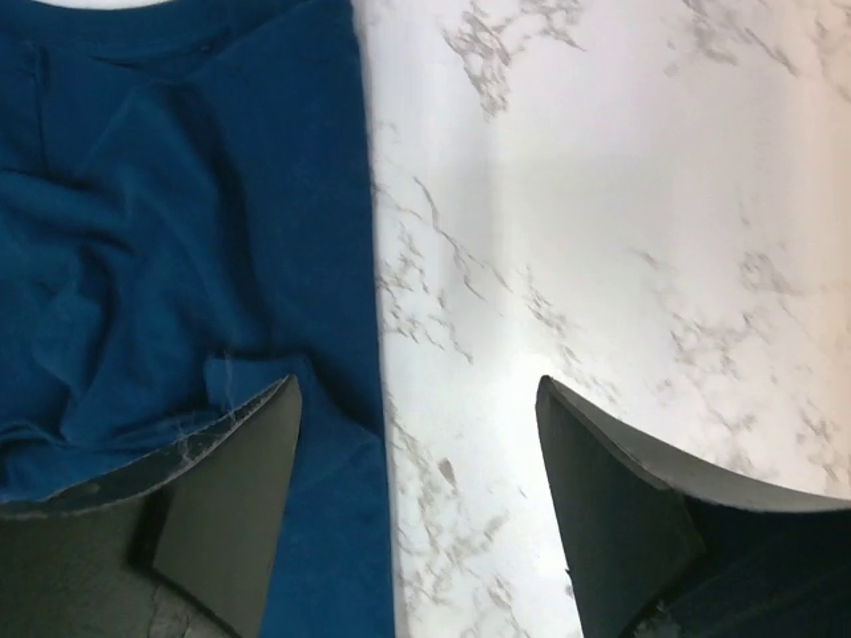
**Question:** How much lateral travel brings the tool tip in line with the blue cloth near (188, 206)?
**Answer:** 11.1 centimetres to the left

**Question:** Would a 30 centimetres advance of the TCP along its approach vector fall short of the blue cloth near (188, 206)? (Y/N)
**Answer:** N

